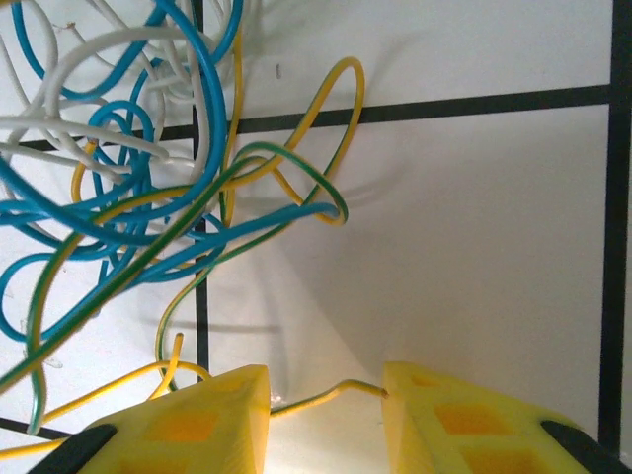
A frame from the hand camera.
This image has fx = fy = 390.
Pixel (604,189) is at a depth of 0.079m.
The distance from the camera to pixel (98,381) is 0.127m.
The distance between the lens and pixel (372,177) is 0.095m.
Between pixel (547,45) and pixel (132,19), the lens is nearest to pixel (547,45).
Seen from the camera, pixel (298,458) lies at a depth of 0.104m.
